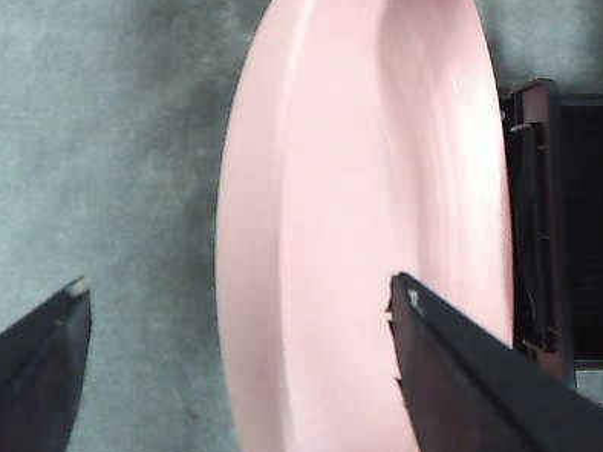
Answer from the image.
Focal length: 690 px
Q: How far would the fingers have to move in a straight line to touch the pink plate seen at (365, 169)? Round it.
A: 5 inches
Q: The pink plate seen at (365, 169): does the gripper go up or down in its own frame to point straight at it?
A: down
